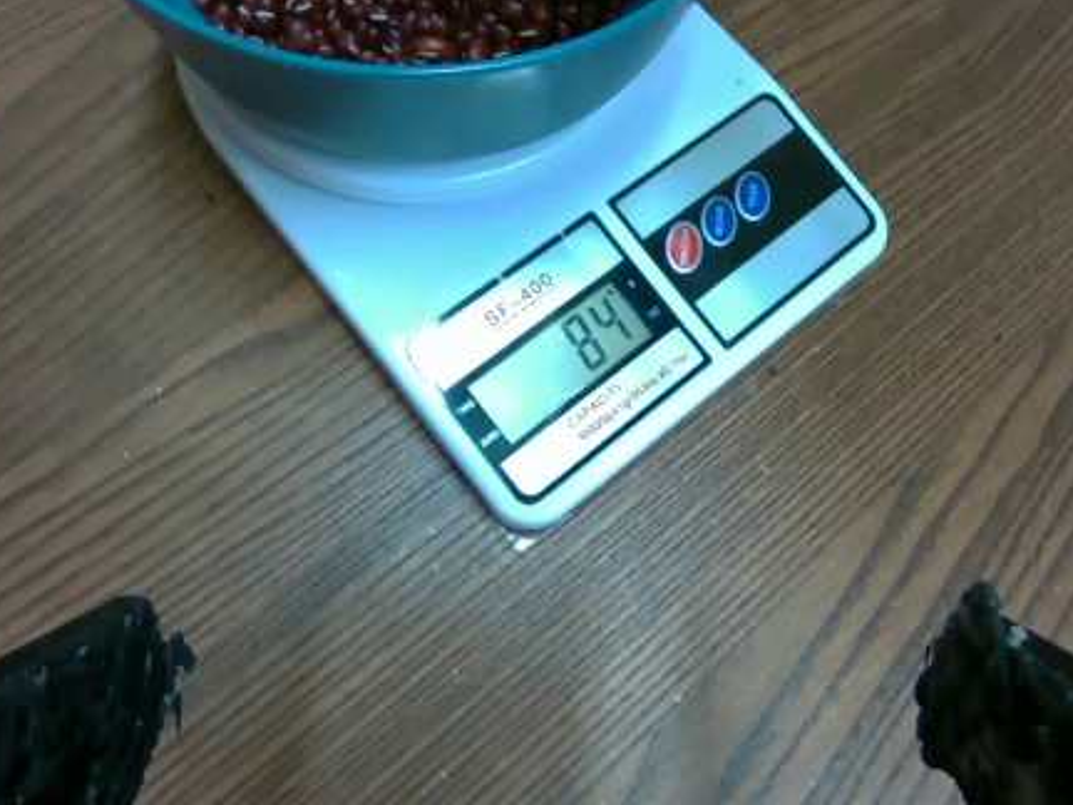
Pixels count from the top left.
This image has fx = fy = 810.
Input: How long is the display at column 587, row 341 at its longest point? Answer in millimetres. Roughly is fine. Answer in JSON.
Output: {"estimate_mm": 50}
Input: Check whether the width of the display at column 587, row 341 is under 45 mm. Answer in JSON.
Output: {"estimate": true}
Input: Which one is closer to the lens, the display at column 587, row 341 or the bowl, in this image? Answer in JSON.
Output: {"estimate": "bowl"}
